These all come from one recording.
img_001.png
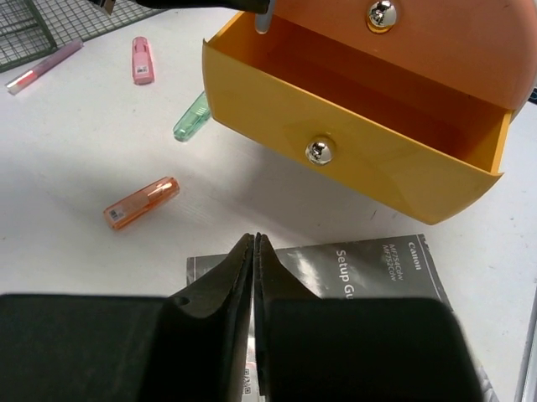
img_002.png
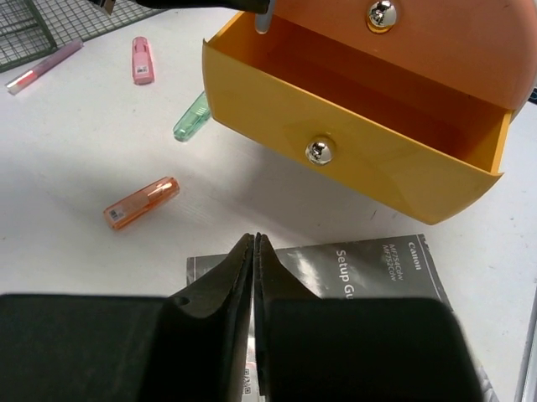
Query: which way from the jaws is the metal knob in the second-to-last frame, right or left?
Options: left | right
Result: right
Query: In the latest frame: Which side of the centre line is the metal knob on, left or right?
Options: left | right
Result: right
